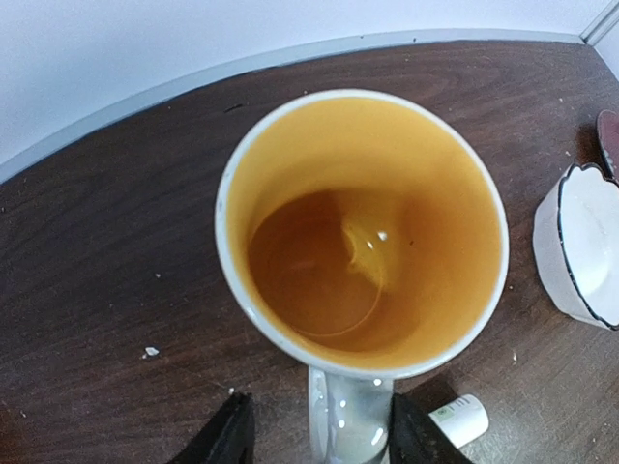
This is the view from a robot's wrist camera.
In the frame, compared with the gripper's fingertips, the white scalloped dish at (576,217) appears higher.
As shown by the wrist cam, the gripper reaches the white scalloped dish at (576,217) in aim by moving up.
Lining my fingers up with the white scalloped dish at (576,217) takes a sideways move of 23 centimetres right.
